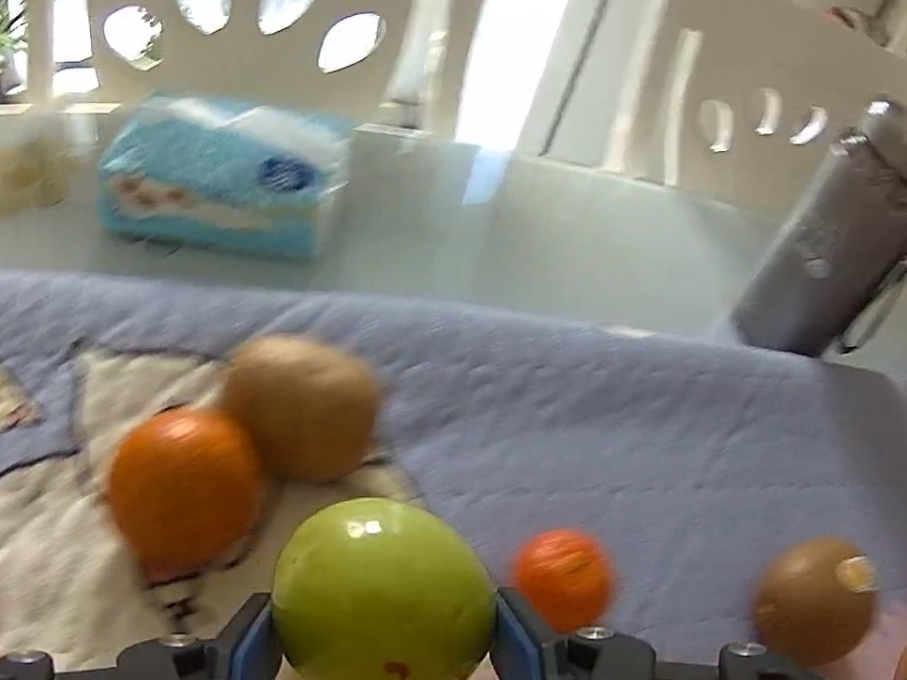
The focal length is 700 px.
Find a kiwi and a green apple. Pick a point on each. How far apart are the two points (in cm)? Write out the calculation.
Kiwi: pixel (302, 408), depth ≈ 25.8 cm
Green apple: pixel (384, 619), depth ≈ 12.4 cm
Offset across the image ≈ 5.3 cm
Depth offset = 25.8 - 12.4 = 13.4 cm
Straight-line distance = √(offset across the image² + depth offset²) = √(5.3² + 13.4²) = 14.4 cm
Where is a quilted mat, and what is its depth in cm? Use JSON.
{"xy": [569, 394], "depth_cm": 33.0}
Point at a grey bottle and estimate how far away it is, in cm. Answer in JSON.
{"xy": [841, 234], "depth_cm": 33.5}
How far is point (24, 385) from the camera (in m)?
0.279
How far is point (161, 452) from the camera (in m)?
0.227
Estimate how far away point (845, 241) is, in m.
0.335
